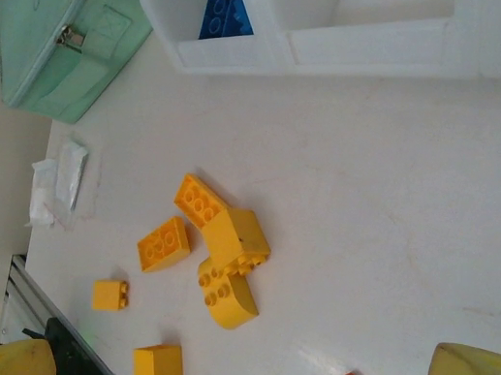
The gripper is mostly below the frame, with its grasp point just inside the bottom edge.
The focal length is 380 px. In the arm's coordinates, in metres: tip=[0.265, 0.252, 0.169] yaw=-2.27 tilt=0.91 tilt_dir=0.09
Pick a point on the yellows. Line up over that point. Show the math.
Yellows: pixel (219, 248)
Spot straight below the gripper: (432, 312)
Error right in the image ≈ -0.137 m
Error up in the image ≈ 0.038 m
Image right, in the arm's axes = (cos(yaw), sin(yaw)) = (cos(-2.27), sin(-2.27)) = (-0.644, -0.765)
Image up, in the arm's axes = (-sin(yaw), cos(yaw)) = (0.765, -0.644)
Move = error right · image right + error up · image up = -0.137 · (-0.644, -0.765) + 0.038 · (0.765, -0.644) = (0.117, 0.080) m
Target = tip + move = (0.265, 0.252) + (0.117, 0.080) = (0.382, 0.332) m
Distance to move = √(0.117² + 0.080²) = 0.142 m
Lined up before moving (within 0.02 m)? 0.142 ≥ 0.02, so no
